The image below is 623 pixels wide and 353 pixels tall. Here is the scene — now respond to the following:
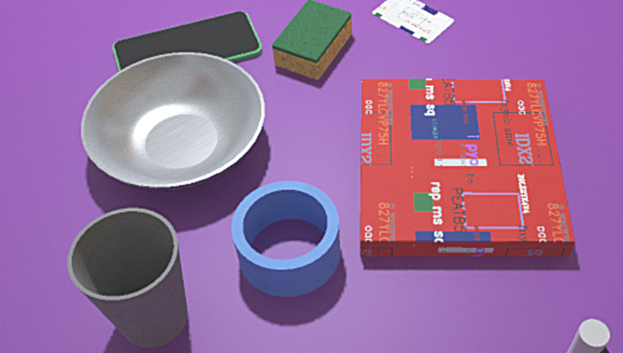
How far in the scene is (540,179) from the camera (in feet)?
2.365

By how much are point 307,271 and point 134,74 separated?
12.26 inches

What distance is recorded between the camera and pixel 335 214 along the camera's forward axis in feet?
2.246

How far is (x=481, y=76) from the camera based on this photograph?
84.7 cm

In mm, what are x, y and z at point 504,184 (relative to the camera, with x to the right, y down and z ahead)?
(186, 7, 720)

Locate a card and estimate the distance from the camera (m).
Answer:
(413, 17), 0.913 m

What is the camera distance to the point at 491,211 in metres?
0.701

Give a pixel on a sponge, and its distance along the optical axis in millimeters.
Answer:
[312, 38], 852 millimeters

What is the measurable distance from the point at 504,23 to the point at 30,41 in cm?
56.0

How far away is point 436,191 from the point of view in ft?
2.361

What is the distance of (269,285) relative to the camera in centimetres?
68.0

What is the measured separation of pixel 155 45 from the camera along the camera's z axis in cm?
89.3

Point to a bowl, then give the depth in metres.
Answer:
(173,121), 0.825 metres

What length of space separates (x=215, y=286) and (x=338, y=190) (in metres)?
0.155

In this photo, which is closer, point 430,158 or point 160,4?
point 430,158

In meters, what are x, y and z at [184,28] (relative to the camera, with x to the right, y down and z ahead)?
(-0.148, -0.175, 0.910)

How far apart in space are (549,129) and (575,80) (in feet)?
0.367

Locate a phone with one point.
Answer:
(193, 36)

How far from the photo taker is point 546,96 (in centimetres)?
78.8
